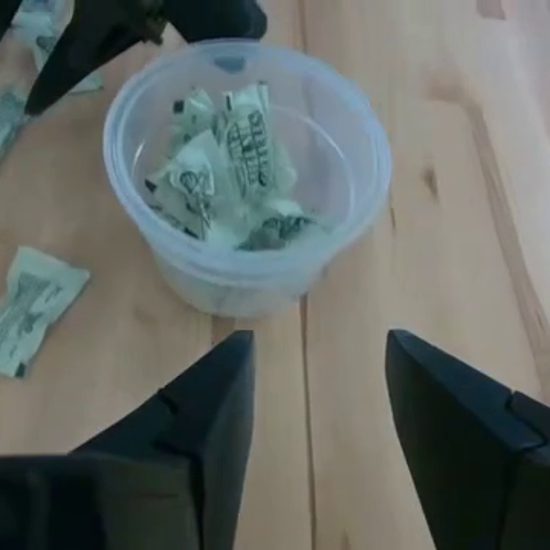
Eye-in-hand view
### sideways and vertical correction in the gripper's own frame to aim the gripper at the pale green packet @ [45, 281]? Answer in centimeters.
left: 12.2 cm, then down: 3.0 cm

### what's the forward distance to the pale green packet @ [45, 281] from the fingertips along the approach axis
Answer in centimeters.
11.9 cm

